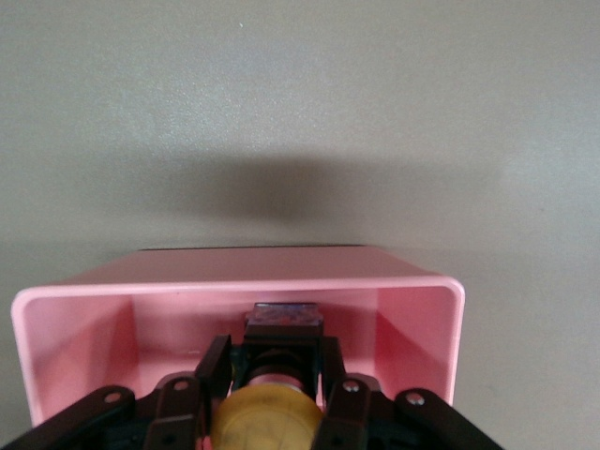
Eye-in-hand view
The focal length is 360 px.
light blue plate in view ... No.
bin wall visible ... Yes.
